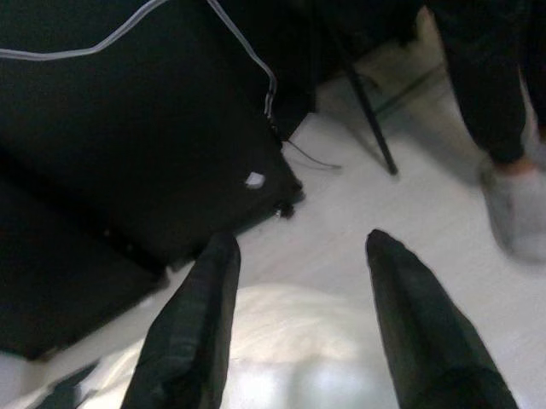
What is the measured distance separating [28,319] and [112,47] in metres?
0.707

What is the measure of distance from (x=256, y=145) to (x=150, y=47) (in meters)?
0.296

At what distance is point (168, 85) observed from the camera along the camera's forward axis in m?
0.613

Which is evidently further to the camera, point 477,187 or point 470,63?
point 477,187

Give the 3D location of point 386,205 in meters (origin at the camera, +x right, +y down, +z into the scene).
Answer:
(0.292, 0.007, 0.919)

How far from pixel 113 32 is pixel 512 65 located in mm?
595

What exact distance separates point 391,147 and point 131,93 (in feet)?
2.394

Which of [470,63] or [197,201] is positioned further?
[197,201]

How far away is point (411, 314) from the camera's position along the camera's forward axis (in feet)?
0.227

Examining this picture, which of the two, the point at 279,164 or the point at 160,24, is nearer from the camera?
the point at 160,24

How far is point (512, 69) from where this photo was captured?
0.505m

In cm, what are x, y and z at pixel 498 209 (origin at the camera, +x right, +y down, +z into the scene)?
(50.2, 1.4, 77.7)

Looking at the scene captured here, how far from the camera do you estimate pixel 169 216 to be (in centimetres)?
82.6

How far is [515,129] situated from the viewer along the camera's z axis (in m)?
0.581

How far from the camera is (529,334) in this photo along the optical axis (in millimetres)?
631

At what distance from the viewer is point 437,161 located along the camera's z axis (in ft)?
3.067

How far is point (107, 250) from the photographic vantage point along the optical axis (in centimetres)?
81.1
